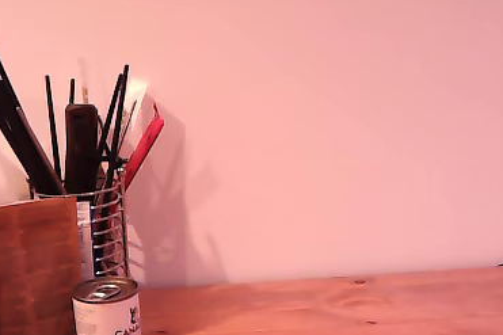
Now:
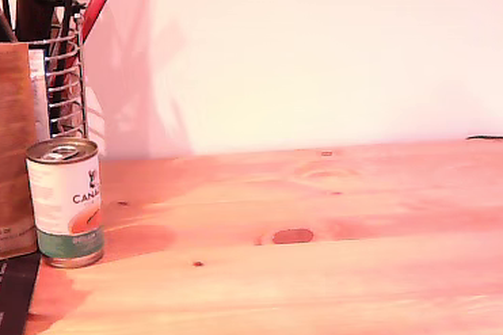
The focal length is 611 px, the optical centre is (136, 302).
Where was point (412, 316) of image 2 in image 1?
out of view
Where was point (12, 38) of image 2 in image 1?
[62, 190]
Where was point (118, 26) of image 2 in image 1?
[157, 171]
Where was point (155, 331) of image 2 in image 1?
out of view
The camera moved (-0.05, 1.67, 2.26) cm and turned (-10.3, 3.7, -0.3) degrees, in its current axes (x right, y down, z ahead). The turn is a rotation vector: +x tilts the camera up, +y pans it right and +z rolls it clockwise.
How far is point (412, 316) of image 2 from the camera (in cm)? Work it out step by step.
Match in image 1: out of view, so can't triangulate
Depth ≈ 40.7 cm
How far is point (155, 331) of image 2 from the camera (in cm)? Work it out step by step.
Match in image 1: out of view, so can't triangulate
Depth ≈ 40.9 cm
